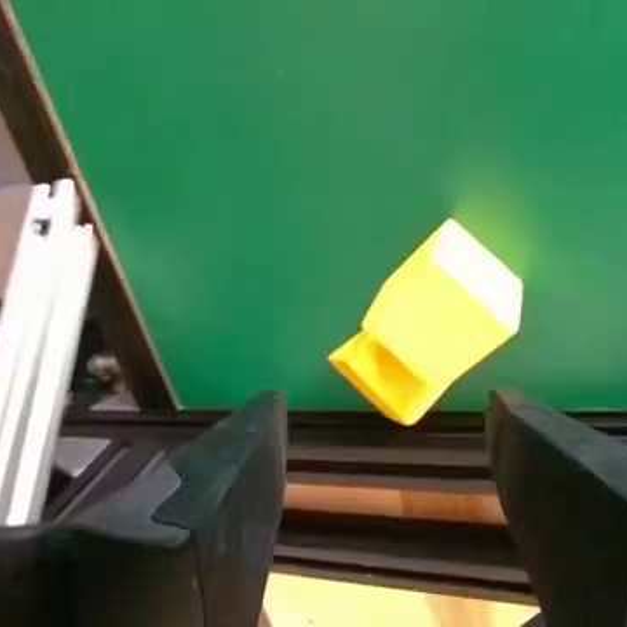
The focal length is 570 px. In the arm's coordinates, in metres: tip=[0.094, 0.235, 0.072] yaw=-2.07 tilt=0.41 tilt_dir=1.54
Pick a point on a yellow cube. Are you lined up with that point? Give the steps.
Yellow cube: pixel (443, 314)
Spot straight below the gripper: (451, 298)
Error right in the image: about -0.002 m
Error up in the image: about -0.005 m
Image right, in the arm's axes = (cos(yaw), sin(yaw)) = (cos(-2.07), sin(-2.07)) = (-0.479, -0.878)
Image up, in the arm's axes = (-sin(yaw), cos(yaw)) = (0.878, -0.479)
Move = error right * image right + error up * image up = -0.002 * (-0.479, -0.878) + (-0.005) * (0.878, -0.479) = (-0.003, 0.004) m
Target = tip + move = (0.094, 0.235) + (-0.003, 0.004) = (0.091, 0.239) m
Distance to move = sqrt((-0.003)^2 + 0.004^2) = 0.005 m
Lined up (within 0.02 m)? 0.005 < 0.02, so yes
